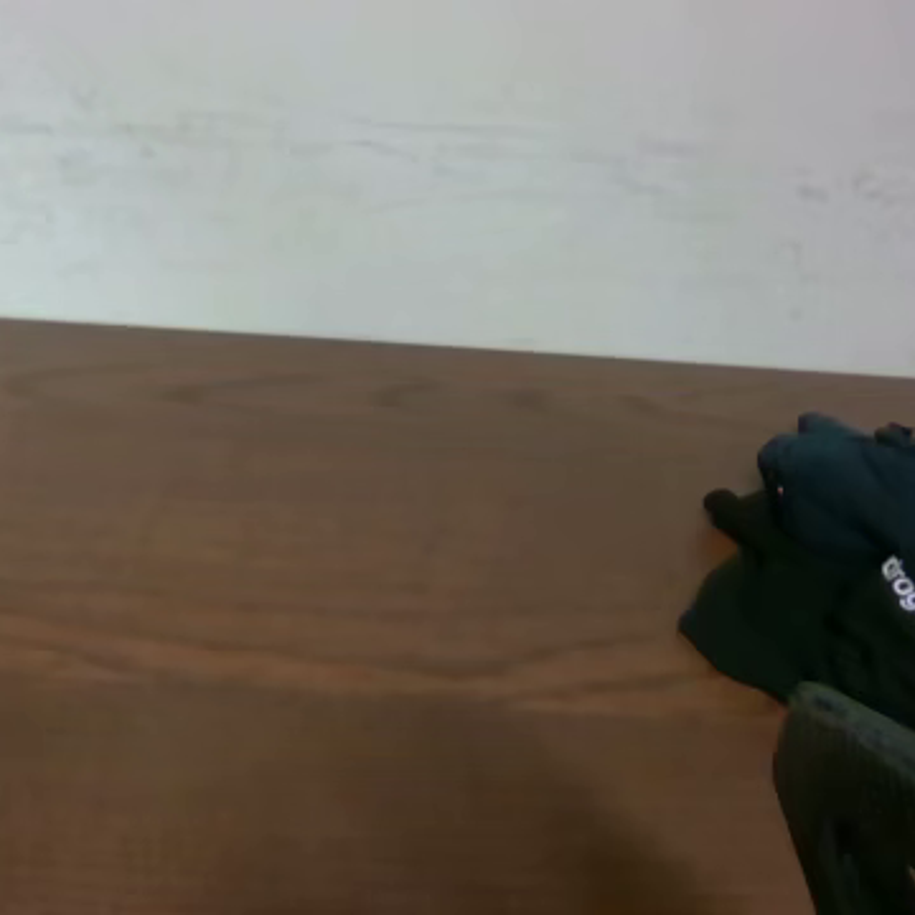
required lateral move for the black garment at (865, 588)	right
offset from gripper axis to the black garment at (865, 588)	203 mm to the right, 117 mm down
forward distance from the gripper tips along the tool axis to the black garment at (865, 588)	211 mm
